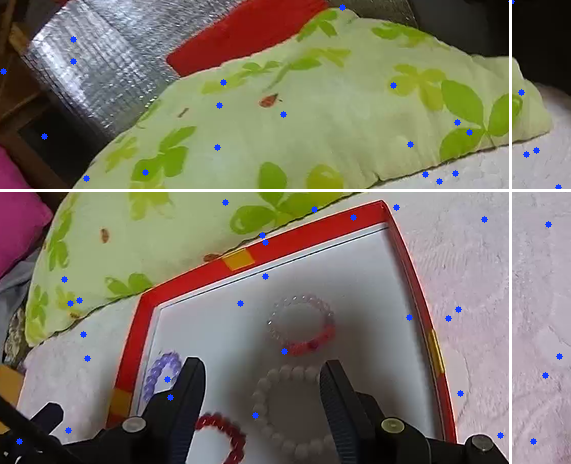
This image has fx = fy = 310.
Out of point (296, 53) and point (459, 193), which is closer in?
point (459, 193)
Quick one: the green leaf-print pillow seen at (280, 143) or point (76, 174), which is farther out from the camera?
point (76, 174)
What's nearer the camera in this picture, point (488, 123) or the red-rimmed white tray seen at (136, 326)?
point (488, 123)
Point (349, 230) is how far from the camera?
25.8 centimetres
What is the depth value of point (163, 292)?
31.0 centimetres
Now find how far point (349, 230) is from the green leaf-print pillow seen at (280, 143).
10.1 centimetres
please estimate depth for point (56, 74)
68.7 centimetres
